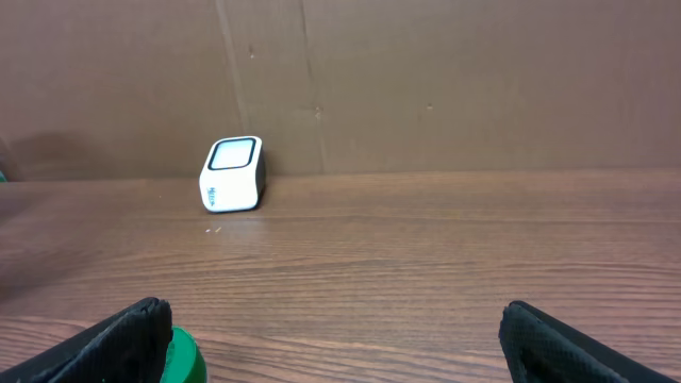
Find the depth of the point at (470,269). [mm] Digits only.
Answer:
373
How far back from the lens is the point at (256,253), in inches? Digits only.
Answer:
17.4
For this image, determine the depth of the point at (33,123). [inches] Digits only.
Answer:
29.8
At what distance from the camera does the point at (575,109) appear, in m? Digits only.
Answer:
0.520
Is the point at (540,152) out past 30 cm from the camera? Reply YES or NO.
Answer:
YES
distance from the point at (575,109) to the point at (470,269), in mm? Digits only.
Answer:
336
